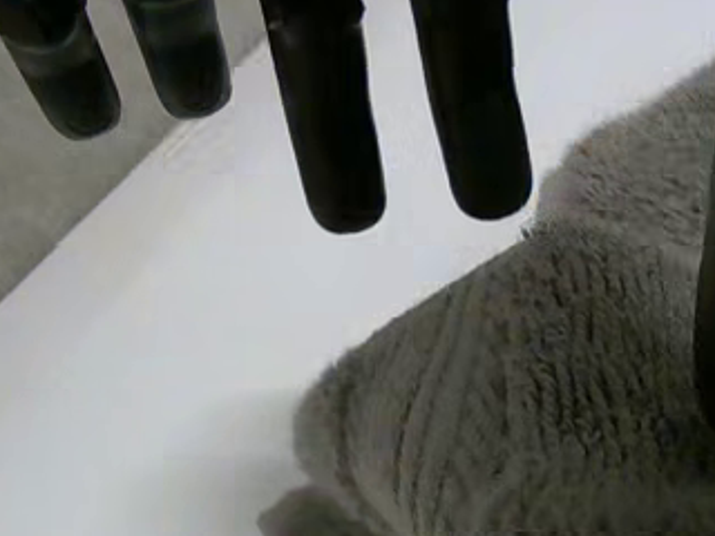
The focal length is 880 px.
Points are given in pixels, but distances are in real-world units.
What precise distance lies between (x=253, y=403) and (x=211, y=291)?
9.7cm

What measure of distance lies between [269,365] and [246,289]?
0.06 meters

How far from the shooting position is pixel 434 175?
319 millimetres

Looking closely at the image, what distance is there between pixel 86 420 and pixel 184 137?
0.997 ft

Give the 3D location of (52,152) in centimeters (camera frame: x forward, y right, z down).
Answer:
(58.2, -18.9, -7.0)

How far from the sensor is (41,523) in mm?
283

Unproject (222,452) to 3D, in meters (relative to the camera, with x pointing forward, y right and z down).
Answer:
(0.251, -0.038, 0.053)

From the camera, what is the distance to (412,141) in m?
0.36

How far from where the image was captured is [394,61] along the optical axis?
46.0 cm

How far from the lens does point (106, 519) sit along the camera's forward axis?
0.858 ft

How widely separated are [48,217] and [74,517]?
13.28 inches

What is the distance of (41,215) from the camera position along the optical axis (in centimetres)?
57.2

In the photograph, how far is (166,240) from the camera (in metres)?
0.44

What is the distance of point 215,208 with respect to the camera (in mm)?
429

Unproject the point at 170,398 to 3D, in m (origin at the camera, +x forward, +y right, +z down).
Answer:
(0.297, -0.061, 0.044)

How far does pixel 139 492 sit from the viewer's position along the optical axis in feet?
0.86
